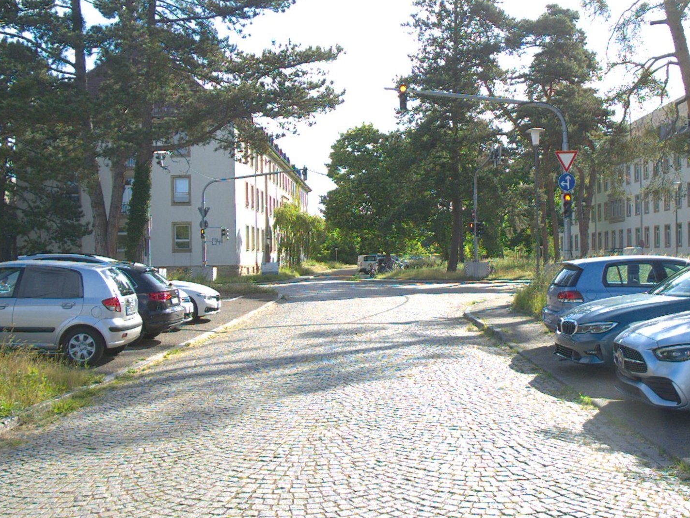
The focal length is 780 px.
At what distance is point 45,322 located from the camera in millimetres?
11864

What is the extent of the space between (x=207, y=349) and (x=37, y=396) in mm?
5156

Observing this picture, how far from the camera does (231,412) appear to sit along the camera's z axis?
791 centimetres

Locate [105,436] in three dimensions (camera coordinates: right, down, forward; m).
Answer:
(-2.13, 1.51, 7.12)

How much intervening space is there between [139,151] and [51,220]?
30.6 m

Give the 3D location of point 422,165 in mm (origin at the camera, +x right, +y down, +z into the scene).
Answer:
(5308, -6118, 53391)

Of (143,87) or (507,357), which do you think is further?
(143,87)

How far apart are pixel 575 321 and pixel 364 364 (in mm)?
2986

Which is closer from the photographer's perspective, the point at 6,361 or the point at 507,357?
the point at 6,361

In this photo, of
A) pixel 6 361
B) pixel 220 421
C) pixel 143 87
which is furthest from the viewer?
pixel 143 87

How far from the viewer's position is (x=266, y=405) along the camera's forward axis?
8194 mm

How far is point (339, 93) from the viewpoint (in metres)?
31.7

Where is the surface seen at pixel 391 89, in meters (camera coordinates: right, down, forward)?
(1.66, -5.70, 27.65)

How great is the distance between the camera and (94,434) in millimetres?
7308

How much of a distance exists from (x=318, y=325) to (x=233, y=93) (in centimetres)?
1306

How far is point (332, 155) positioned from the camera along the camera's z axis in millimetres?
69179

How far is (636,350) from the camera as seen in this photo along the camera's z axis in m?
7.76

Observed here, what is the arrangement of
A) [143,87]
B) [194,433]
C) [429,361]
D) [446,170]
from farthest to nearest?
[446,170] > [143,87] > [429,361] > [194,433]

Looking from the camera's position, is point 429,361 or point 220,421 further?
point 429,361

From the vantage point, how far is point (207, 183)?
2410 inches

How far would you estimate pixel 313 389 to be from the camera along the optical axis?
9.13m

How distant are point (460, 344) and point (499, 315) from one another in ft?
18.7

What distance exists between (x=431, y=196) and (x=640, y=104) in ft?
90.4
